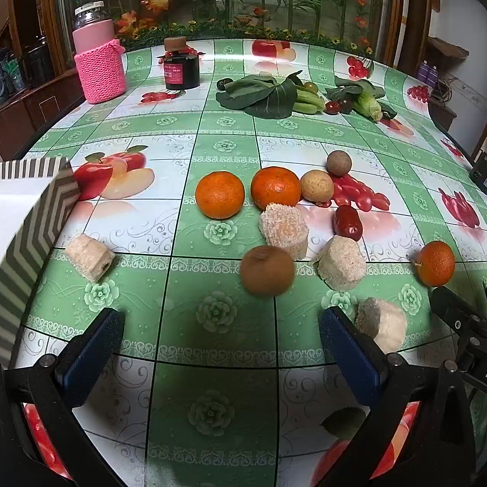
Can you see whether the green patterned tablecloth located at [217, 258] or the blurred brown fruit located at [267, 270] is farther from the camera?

The green patterned tablecloth.

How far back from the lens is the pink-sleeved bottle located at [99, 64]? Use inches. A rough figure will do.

10 inches.

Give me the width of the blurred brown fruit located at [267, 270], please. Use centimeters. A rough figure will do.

3 centimeters.

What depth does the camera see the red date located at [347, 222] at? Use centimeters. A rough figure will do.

13 centimeters.

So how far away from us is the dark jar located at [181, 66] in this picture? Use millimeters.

275 millimeters.

